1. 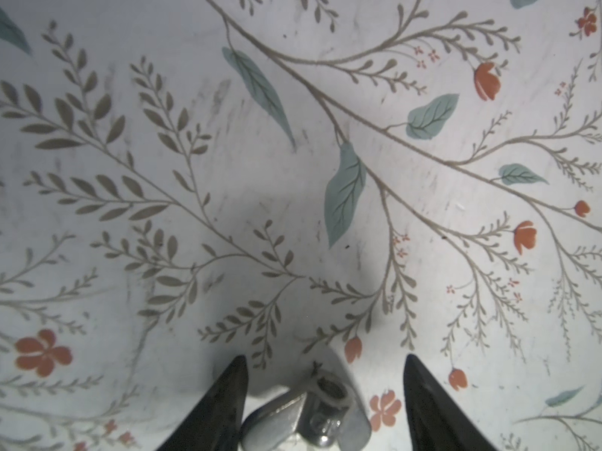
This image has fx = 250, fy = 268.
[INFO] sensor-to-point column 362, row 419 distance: 10 cm
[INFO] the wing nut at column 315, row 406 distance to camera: 9 cm
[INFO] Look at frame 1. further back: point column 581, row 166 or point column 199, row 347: Point column 581, row 166
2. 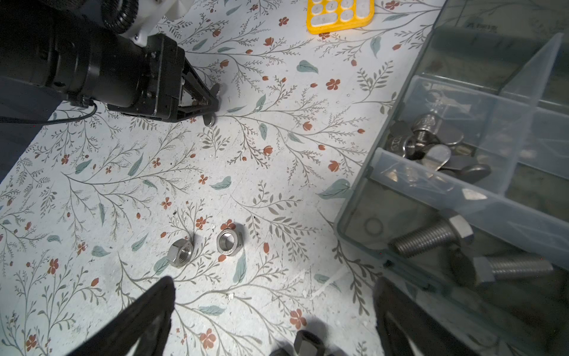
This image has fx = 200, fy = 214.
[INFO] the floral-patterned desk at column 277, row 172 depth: 23 cm
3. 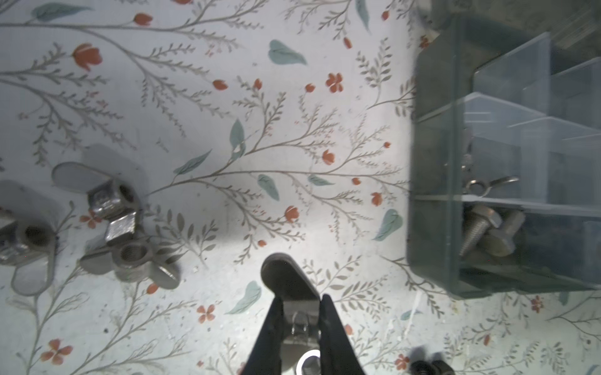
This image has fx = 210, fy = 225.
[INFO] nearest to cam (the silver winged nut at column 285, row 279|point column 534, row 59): The silver winged nut at column 285, row 279
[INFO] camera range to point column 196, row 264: 15 cm
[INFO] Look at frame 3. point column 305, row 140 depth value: 17 cm
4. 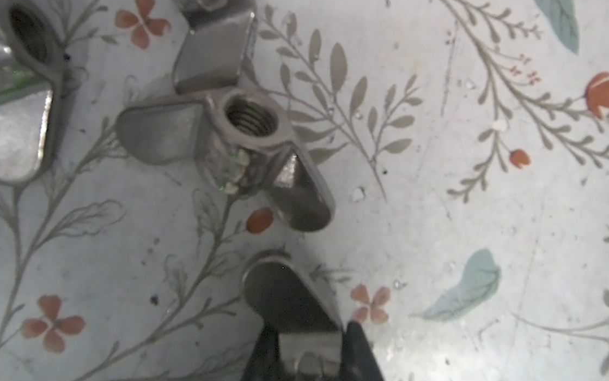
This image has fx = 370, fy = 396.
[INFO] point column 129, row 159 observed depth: 9 cm
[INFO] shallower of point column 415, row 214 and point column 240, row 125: Point column 240, row 125
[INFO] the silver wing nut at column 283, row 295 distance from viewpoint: 9 cm
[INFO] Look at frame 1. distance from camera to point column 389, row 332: 11 cm
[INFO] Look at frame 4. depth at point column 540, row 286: 11 cm
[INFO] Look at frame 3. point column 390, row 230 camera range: 19 cm
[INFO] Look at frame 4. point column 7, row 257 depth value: 10 cm
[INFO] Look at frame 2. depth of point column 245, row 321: 18 cm
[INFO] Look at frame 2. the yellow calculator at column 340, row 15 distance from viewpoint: 26 cm
